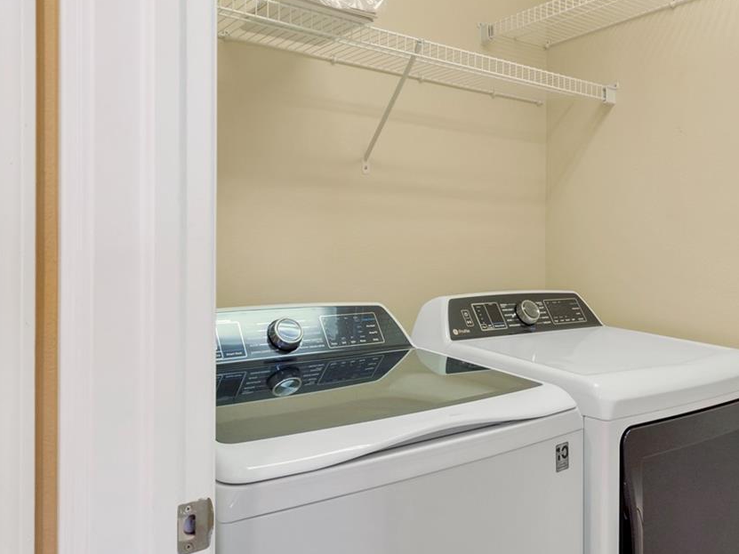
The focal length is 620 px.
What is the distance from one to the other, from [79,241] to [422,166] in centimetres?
140

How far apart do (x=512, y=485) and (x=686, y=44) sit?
4.74ft

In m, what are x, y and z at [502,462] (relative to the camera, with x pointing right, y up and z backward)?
(0.24, -0.33, -1.09)

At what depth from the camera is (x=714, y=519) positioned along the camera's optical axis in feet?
4.61

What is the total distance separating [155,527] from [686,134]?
171 cm

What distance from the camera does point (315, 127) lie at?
1.86 metres

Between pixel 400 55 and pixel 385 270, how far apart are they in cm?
65

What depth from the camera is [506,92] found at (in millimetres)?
2135

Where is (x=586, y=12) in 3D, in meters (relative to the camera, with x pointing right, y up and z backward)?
(0.72, 0.87, -1.93)

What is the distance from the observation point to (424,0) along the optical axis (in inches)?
79.1

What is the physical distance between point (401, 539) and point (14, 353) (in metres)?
0.59

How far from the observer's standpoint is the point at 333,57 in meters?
1.84

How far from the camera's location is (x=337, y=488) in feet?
3.05

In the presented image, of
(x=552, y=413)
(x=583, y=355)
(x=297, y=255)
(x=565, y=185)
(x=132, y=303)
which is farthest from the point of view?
(x=565, y=185)

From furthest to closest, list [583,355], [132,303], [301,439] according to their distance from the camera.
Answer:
[583,355] > [301,439] > [132,303]

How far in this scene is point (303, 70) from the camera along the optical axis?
6.02ft

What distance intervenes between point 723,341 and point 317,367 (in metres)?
1.16

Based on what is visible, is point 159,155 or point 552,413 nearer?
point 159,155

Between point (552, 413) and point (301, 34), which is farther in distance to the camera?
point (301, 34)

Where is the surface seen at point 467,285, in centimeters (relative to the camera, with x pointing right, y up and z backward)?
(35, -3, -213)

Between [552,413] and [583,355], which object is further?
[583,355]

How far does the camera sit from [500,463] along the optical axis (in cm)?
109

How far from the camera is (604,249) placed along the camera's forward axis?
6.70 ft
